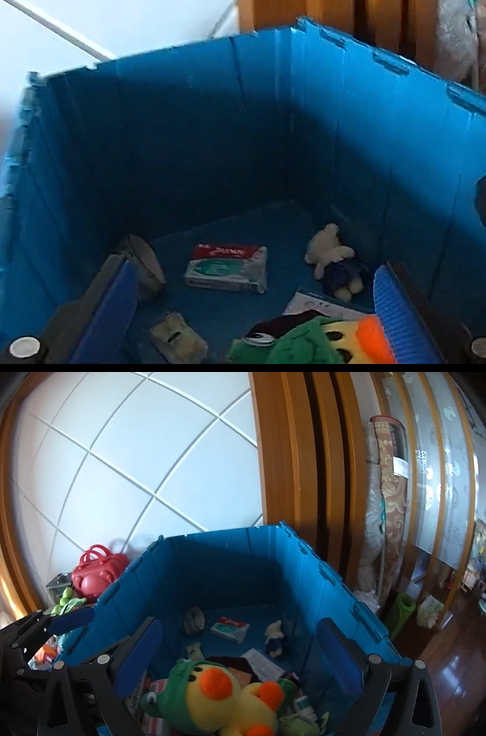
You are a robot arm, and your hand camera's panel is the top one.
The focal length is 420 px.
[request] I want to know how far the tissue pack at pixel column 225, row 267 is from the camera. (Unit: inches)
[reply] 21.9
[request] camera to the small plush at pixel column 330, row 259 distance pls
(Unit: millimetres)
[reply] 536
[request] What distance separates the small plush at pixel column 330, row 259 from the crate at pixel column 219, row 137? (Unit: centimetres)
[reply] 23.6
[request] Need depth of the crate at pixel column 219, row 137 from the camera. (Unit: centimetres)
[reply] 61.4
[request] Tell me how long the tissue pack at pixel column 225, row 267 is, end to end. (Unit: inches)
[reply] 4.3
